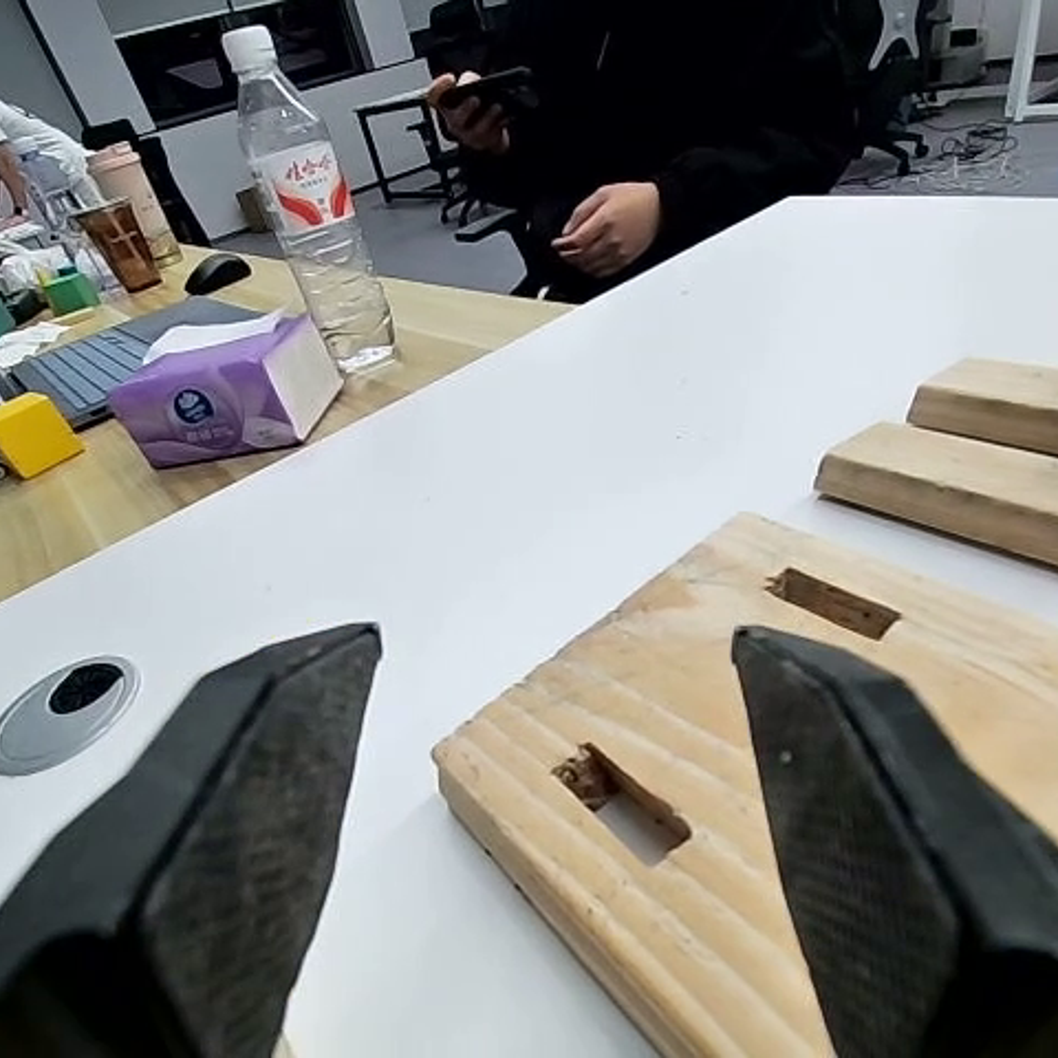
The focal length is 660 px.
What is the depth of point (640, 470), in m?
0.330
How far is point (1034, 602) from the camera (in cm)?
21.8
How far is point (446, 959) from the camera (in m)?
0.170
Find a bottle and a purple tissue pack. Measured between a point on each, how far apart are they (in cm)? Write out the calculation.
Bottle: at (289, 153), depth ≈ 45.9 cm
Purple tissue pack: at (225, 391), depth ≈ 43.2 cm
Difference across the image ≈ 17.4 cm
Depth difference = 45.9 − 43.2 = 2.7 cm
Distance = √(difference across the image² + depth difference²) = √(17.4² + 2.7²) = 17.6 cm
